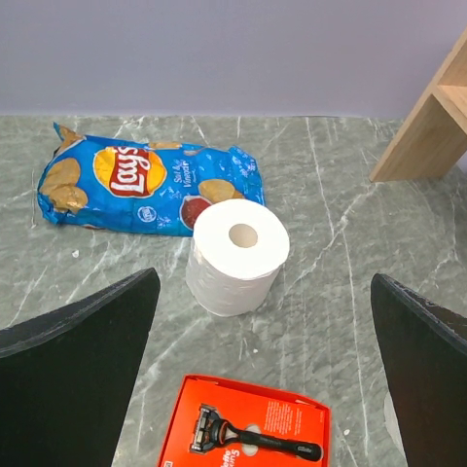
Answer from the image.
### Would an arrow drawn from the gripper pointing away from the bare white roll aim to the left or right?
right

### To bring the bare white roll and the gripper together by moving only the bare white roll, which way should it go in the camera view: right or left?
right

